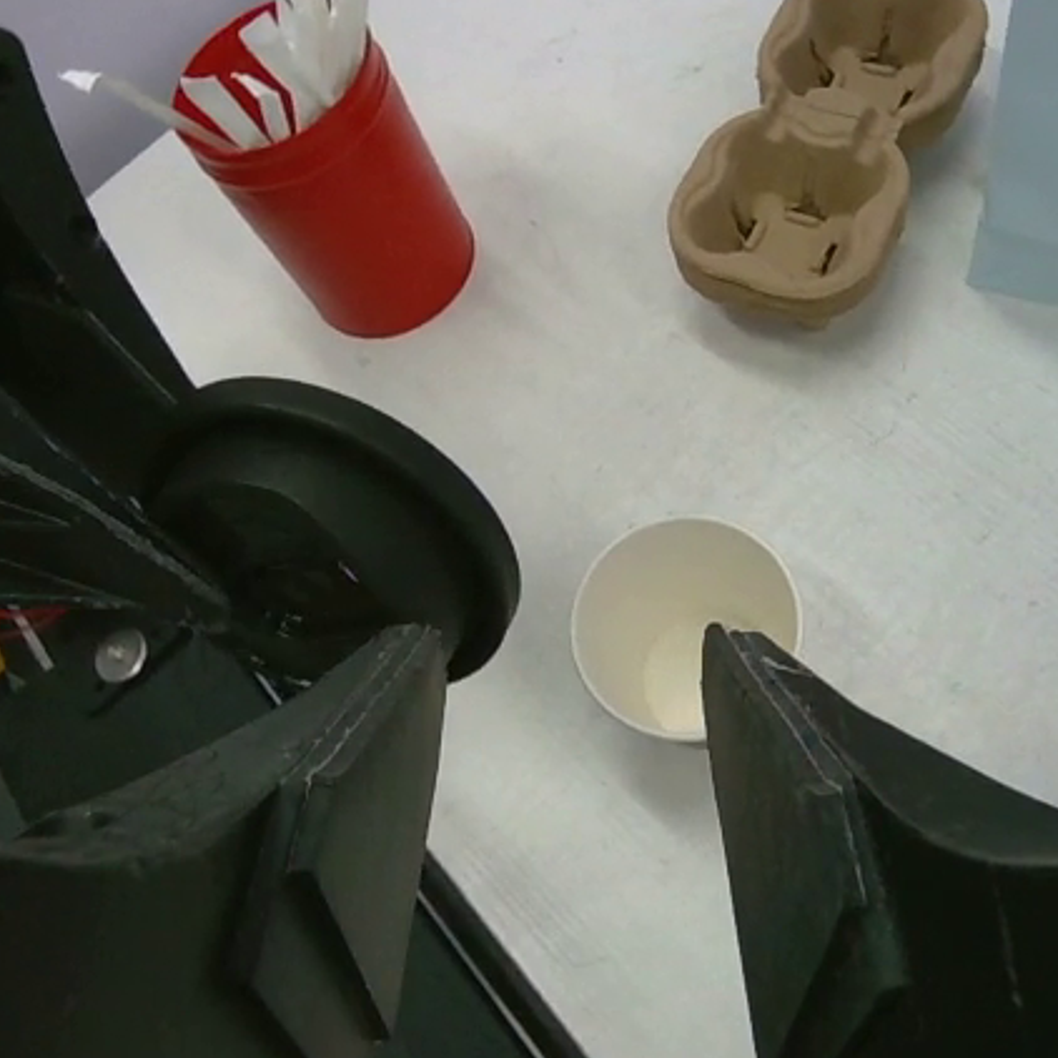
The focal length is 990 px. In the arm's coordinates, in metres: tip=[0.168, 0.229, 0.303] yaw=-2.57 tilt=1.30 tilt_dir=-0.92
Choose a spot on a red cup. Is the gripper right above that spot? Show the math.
Red cup: at (349, 201)
Spot straight below the gripper: (742, 816)
Error right in the image: about -0.166 m
Error up in the image: about 0.282 m
Image right, in the arm's axes = (cos(yaw), sin(yaw)) = (cos(-2.57), sin(-2.57)) = (-0.841, -0.541)
Image up, in the arm's axes = (-sin(yaw), cos(yaw)) = (0.541, -0.841)
Move = error right * image right + error up * image up = -0.166 * (-0.841, -0.541) + 0.282 * (0.541, -0.841) = (0.292, -0.147) m
Goal = tip + move = (0.168, 0.229) + (0.292, -0.147) = (0.460, 0.082) m
Distance to move = sqrt(0.292^2 + (-0.147)^2) = 0.327 m
Lined up (within 0.02 m)? 0.327 >= 0.02, so no
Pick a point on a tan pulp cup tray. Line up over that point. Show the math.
Tan pulp cup tray: at (790, 199)
Spot straight below the gripper: (742, 816)
Error right in the image: about 0.047 m
Error up in the image: about 0.305 m
Image right, in the arm's axes = (cos(yaw), sin(yaw)) = (cos(-2.57), sin(-2.57)) = (-0.841, -0.541)
Image up, in the arm's axes = (-sin(yaw), cos(yaw)) = (0.541, -0.841)
Move = error right * image right + error up * image up = 0.047 * (-0.841, -0.541) + 0.305 * (0.541, -0.841) = (0.125, -0.282) m
Goal = tip + move = (0.168, 0.229) + (0.125, -0.282) = (0.293, -0.053) m
Distance to move = sqrt(0.125^2 + (-0.282)^2) = 0.308 m
Lined up before the move (within 0.02 m)? 0.308 >= 0.02, so no
